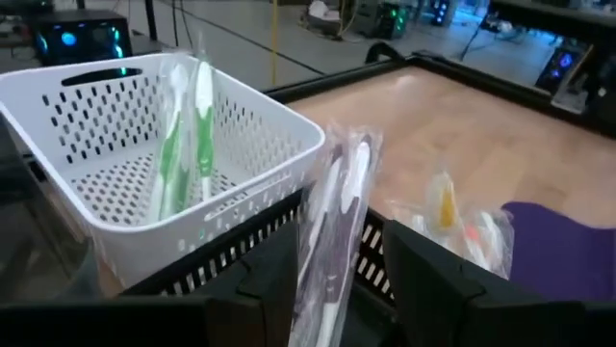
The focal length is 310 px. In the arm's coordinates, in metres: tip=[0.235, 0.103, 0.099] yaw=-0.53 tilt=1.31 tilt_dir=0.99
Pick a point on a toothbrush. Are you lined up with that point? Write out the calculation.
Toothbrush: at (349, 221)
Going straight down, the gripper lands at: (313, 314)
Gap right in the image ≈ 0.017 m
Gap up in the image ≈ 0.047 m
Image right, in the arm's axes = (cos(yaw), sin(yaw)) = (cos(-0.53), sin(-0.53)) = (0.863, -0.506)
Image up, in the arm's axes = (-sin(yaw), cos(yaw)) = (0.506, 0.863)
Move = gap right * image right + gap up * image up = 0.017 * (0.863, -0.506) + 0.047 * (0.506, 0.863) = (0.038, 0.032) m
Goal = tip + move = (0.235, 0.103) + (0.038, 0.032) = (0.273, 0.135) m
Distance to move = sqrt(0.038^2 + 0.032^2) = 0.050 m
Lined up (within 0.02 m)? 0.050 >= 0.02, so no
